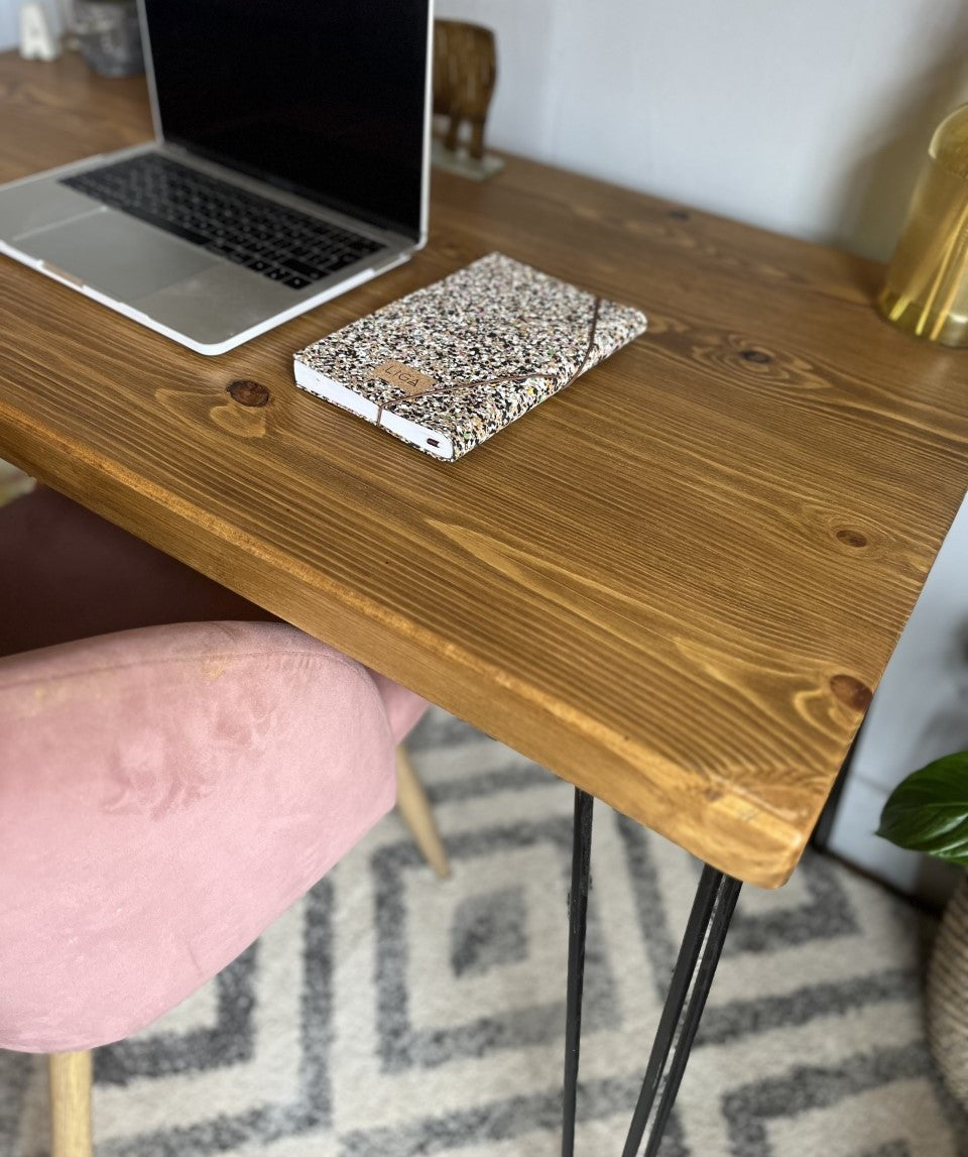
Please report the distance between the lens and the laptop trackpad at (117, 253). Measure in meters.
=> 1.154 meters.
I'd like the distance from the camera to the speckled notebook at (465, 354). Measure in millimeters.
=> 1049 millimeters.
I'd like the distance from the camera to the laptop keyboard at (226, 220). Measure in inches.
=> 47.1 inches.
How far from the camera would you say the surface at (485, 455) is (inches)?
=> 39.8 inches.
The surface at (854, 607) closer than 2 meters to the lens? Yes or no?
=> Yes.
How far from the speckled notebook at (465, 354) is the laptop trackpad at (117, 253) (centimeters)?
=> 29.3 centimeters.
